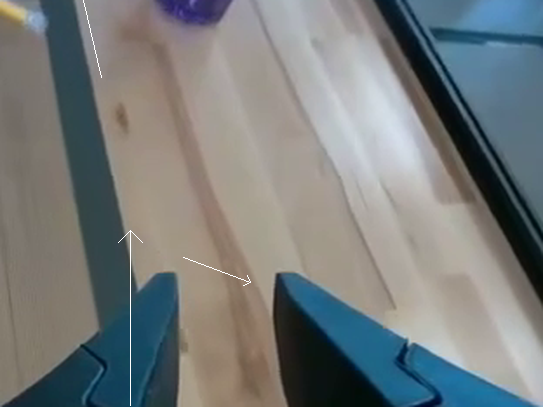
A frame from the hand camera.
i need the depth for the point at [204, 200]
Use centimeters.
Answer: 35.2
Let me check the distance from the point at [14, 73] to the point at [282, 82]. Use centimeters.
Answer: 19.7
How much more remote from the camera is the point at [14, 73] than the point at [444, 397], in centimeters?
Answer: 27.1
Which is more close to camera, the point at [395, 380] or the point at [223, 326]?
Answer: point at [395, 380]
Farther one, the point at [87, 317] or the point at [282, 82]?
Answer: point at [282, 82]
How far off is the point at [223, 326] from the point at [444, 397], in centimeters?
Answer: 25.9
